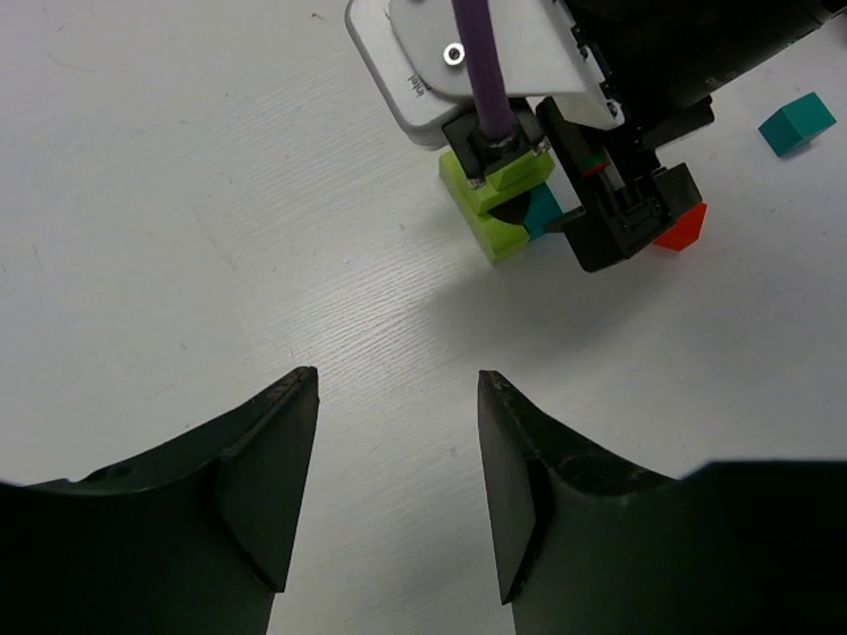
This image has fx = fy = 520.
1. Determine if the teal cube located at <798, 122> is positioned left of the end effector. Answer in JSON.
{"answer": false}
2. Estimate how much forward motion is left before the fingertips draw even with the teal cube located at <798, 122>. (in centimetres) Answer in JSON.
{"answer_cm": 22.6}
